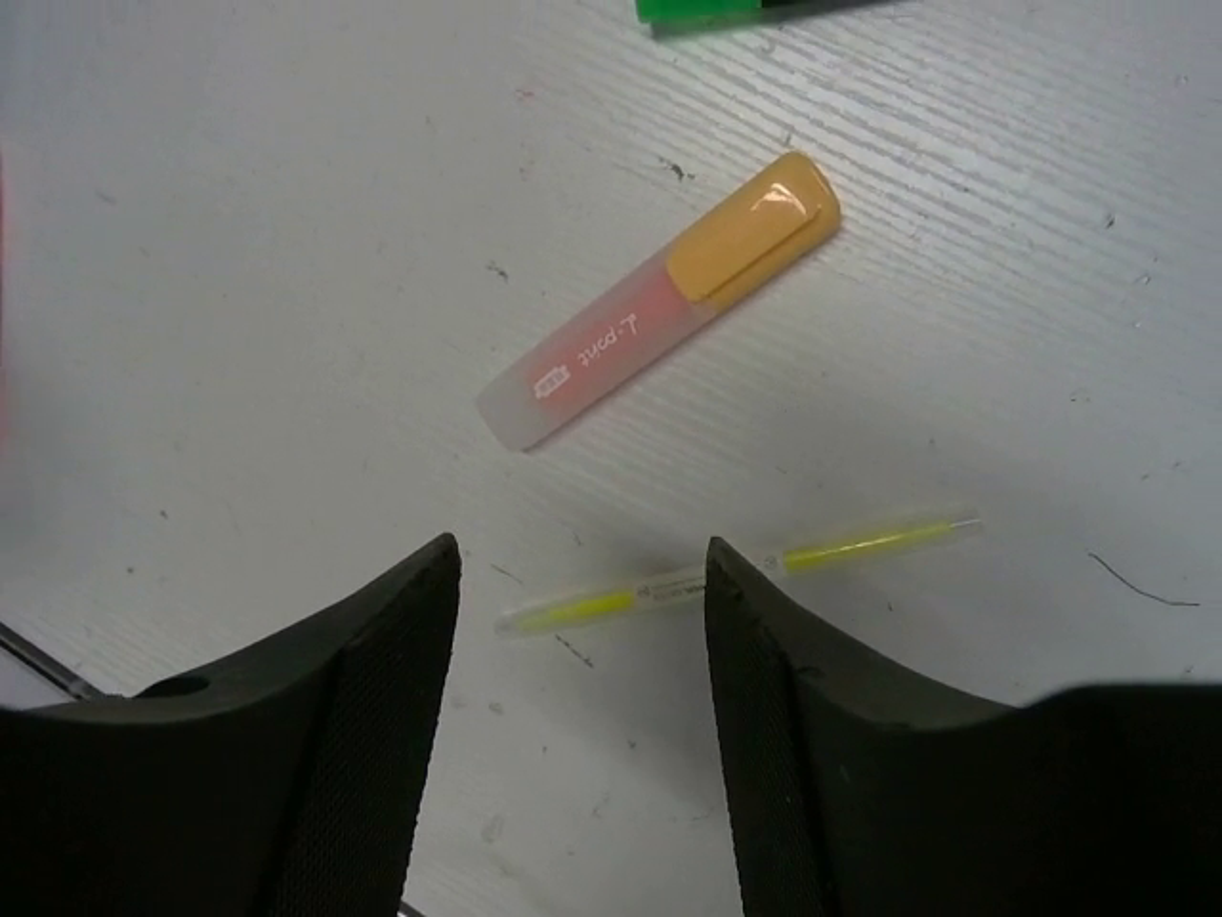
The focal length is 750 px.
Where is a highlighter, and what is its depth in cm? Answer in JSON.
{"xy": [783, 214], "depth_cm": 19.0}
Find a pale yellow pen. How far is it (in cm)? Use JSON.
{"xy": [663, 591], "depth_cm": 23.7}
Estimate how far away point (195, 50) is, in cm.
24.8
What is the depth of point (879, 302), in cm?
20.0
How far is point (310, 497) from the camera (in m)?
0.272
